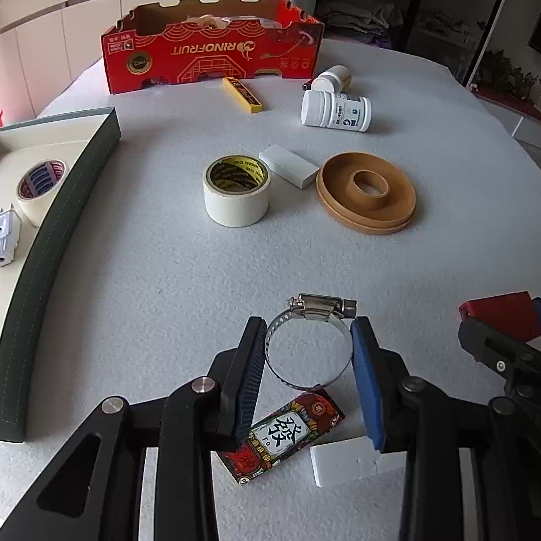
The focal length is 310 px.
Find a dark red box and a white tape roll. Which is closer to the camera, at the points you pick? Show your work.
Dark red box: pixel (190, 41), depth ≈ 29.4 cm
White tape roll: pixel (235, 181), depth ≈ 23.2 cm
Depths: 23.2 < 29.4
Answer: white tape roll
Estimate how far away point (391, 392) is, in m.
0.075
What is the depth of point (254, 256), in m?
0.200
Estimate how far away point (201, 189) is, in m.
0.228
